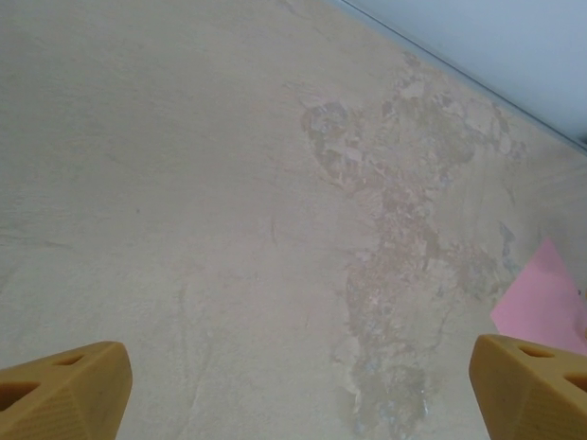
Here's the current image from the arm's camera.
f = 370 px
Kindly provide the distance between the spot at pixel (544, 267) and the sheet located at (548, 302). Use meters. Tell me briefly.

0.044m or so.

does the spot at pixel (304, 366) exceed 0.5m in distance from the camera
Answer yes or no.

no

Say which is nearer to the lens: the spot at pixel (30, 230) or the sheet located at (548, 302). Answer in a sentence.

It's the spot at pixel (30, 230).

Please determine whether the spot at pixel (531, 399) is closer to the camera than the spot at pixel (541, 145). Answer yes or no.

yes

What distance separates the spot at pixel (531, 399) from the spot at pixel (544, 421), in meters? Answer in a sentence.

The distance is about 0.004m.

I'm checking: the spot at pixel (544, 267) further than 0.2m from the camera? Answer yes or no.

yes

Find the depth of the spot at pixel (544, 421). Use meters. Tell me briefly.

Roughly 0.068m from the viewpoint.

